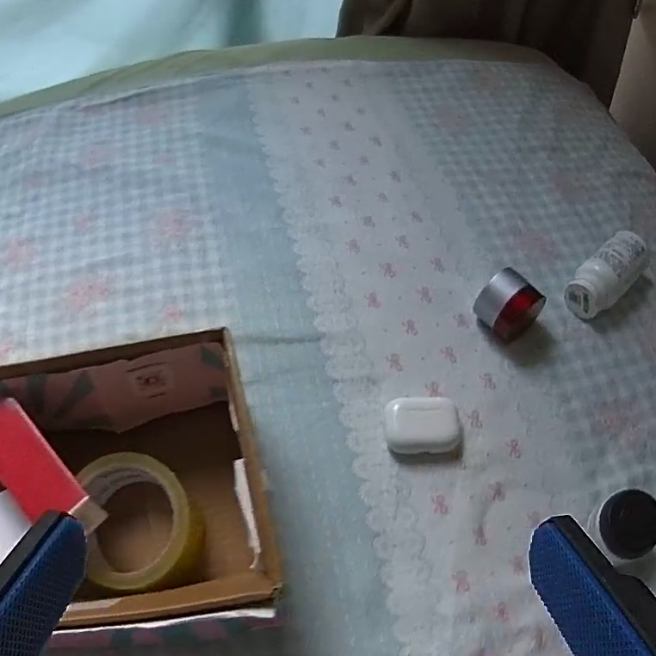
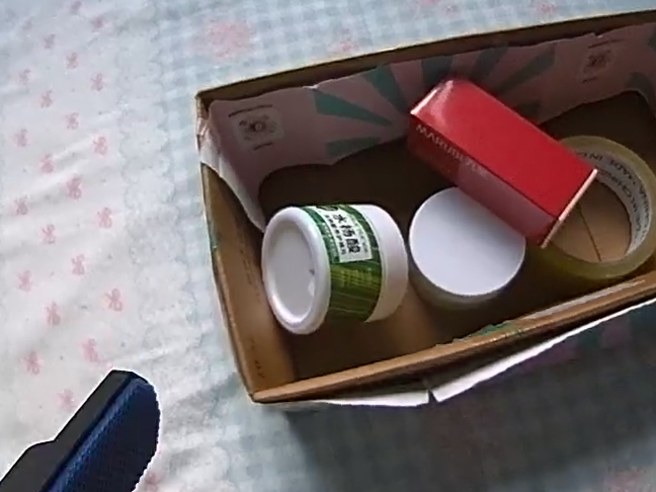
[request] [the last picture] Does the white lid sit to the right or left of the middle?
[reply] right
